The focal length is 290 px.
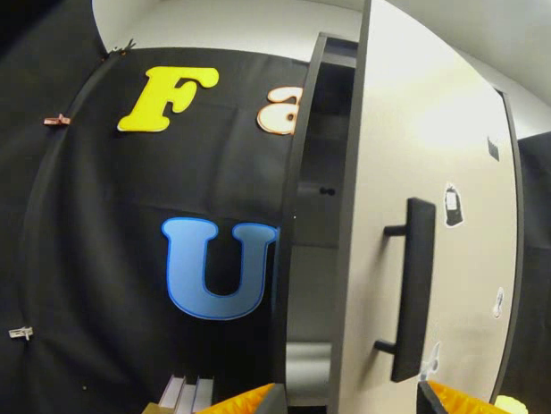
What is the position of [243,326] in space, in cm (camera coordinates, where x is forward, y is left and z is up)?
(71.3, 10.2, -35.9)

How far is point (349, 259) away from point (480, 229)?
0.205 metres

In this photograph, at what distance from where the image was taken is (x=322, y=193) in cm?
65.5

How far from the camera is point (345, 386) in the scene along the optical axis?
0.123 m

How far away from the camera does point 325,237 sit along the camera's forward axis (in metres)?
0.631

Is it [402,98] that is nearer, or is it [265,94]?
[402,98]

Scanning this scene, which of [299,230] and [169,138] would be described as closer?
[299,230]

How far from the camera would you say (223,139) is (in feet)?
2.797

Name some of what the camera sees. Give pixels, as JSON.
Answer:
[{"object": "tall white sticker-dotted cabinet door", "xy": [425, 283]}]

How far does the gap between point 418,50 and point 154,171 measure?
0.749m

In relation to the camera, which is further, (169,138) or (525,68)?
(525,68)

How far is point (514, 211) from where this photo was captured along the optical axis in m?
0.332

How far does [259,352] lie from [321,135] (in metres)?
0.673

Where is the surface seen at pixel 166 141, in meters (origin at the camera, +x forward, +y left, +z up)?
(0.816, 0.340, 0.232)

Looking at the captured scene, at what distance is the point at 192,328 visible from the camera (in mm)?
700

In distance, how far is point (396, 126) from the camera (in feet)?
0.568

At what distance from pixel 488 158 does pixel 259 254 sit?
0.615 meters

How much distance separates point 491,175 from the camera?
278 mm
